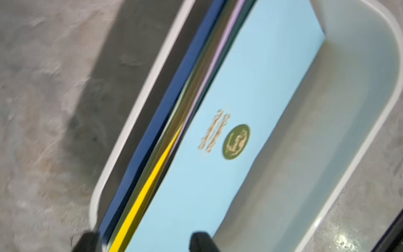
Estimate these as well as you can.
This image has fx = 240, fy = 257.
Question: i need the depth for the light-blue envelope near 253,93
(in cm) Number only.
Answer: 19.3

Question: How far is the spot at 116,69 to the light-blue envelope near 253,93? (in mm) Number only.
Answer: 121

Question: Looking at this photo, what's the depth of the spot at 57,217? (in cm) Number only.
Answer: 23.5

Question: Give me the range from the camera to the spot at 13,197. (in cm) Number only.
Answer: 21.9

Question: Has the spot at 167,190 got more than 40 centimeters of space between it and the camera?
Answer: no

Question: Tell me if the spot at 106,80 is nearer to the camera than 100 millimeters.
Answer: no

